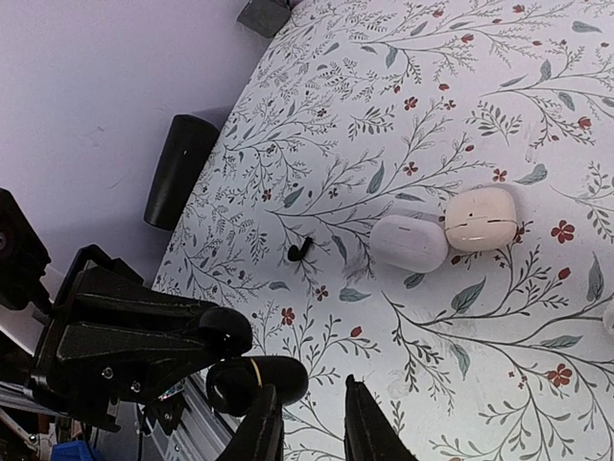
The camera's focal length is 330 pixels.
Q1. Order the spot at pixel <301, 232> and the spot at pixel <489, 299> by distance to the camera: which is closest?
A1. spot at pixel <489, 299>

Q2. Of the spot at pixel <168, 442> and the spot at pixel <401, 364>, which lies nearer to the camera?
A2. spot at pixel <401, 364>

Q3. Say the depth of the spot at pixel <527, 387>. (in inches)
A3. 6.3

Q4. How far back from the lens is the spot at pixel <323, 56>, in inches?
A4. 17.8

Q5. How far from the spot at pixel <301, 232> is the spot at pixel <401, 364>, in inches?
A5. 6.8

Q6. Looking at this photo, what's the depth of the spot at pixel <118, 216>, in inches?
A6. 22.3

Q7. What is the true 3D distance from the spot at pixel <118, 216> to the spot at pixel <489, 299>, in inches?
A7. 24.5

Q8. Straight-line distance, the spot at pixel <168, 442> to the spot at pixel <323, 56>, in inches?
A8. 24.3

